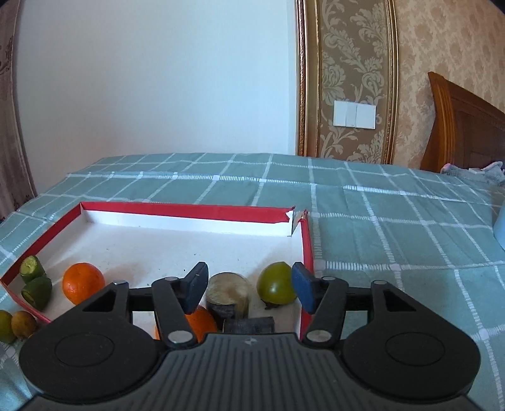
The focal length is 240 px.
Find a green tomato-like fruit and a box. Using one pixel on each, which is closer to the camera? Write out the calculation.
Green tomato-like fruit: pixel (276, 288), depth ~ 17.8 cm
Box: pixel (186, 210), depth ~ 28.3 cm
Depths: 17.8 < 28.3
Closer: green tomato-like fruit
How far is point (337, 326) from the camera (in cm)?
6.0
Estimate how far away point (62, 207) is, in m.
0.359
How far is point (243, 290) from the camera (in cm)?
16.7
